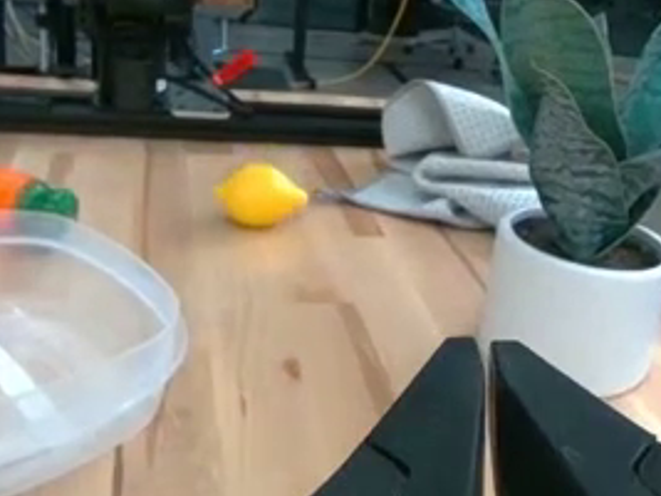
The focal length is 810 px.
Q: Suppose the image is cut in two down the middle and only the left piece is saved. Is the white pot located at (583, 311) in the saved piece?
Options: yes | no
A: no
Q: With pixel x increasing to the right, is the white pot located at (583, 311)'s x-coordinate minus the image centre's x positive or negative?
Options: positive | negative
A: positive
